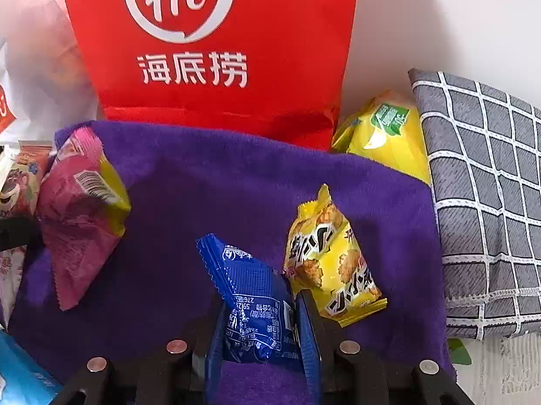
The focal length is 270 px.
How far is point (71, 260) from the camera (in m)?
0.137
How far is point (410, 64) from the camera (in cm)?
20.5
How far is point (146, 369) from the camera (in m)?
0.065
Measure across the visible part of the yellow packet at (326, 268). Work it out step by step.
True size ≈ 7.7 cm
Edge pixels: (297, 209), (353, 323)
Size in the image = √((353 - 297)² + (323 - 209)²) = 127 px
